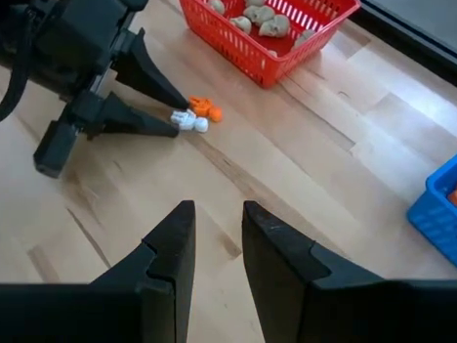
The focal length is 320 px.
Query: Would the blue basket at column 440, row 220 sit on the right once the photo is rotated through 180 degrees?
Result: No
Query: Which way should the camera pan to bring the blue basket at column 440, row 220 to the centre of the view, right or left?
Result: Right
